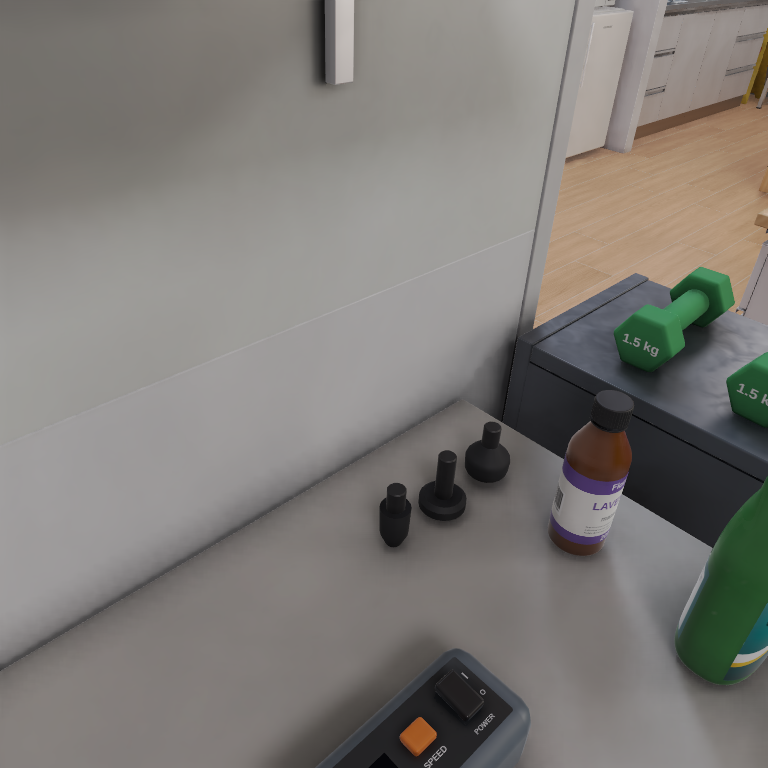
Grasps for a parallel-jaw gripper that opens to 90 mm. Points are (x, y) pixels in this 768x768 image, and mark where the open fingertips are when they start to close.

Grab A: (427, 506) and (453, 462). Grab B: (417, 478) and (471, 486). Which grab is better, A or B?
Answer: B

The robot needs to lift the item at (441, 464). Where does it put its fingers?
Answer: [[422, 482], [465, 488]]

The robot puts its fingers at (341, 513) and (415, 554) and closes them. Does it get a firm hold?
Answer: No

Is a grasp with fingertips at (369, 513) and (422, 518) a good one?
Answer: Yes

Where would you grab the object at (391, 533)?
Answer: [[366, 516], [424, 519]]

